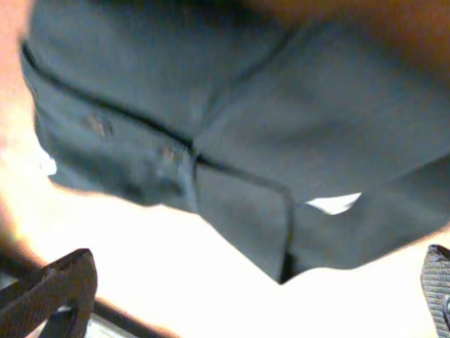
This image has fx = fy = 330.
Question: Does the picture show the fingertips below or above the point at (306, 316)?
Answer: above

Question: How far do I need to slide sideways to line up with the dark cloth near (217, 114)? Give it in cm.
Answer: left by 2.4 cm

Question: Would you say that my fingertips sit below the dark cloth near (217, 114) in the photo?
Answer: yes

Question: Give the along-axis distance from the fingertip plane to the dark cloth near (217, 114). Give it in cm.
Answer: approximately 11.4 cm

